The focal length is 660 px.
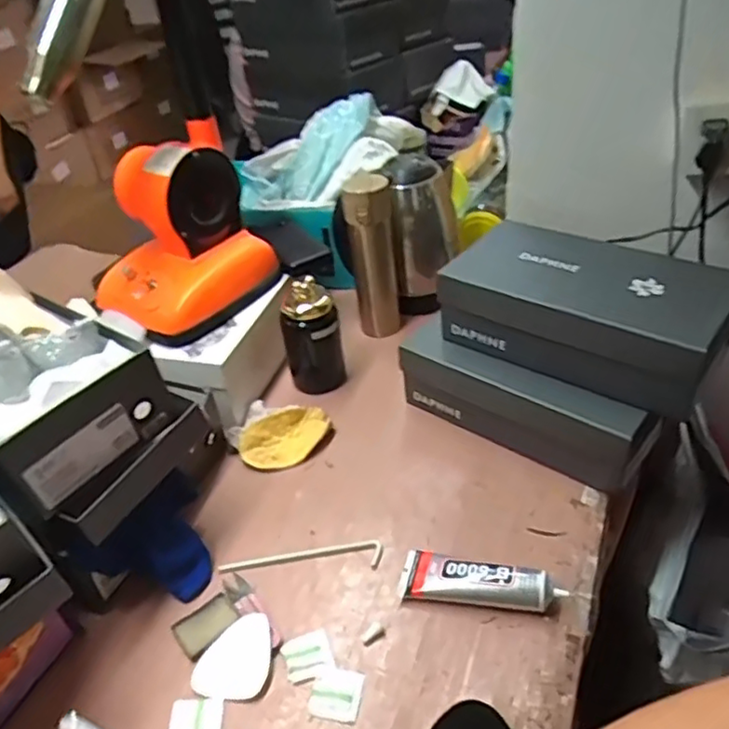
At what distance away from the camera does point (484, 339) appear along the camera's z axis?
0.772 meters

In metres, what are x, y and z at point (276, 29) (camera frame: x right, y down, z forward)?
(-0.159, -0.611, 1.195)

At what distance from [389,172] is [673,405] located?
1.627ft

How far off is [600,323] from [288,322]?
389 mm

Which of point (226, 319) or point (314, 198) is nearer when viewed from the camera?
point (226, 319)

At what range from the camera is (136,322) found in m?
0.836

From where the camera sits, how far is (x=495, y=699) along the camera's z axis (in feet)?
1.829

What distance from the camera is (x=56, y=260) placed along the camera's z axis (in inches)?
52.05

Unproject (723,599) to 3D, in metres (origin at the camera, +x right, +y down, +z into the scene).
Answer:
(0.443, 0.289, 0.809)

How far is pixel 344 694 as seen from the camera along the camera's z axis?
0.580 metres

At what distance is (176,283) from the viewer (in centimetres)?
84.5

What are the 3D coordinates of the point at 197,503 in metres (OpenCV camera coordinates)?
(-0.183, 0.152, 0.718)

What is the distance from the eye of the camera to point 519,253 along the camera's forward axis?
76.2cm

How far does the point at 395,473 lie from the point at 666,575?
1.048 feet

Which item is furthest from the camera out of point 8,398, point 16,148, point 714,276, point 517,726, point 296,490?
point 16,148

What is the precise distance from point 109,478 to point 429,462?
0.368 metres

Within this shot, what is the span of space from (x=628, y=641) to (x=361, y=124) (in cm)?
83.3

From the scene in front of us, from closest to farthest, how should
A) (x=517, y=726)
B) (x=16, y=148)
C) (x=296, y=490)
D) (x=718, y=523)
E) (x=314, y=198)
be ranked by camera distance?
(x=517, y=726) < (x=296, y=490) < (x=718, y=523) < (x=314, y=198) < (x=16, y=148)

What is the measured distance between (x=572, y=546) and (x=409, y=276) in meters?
0.502

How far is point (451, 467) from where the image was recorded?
78.0 cm

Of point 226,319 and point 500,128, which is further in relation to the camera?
point 500,128

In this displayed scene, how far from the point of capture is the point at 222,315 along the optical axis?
0.852m

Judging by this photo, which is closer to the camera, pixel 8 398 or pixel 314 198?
pixel 8 398
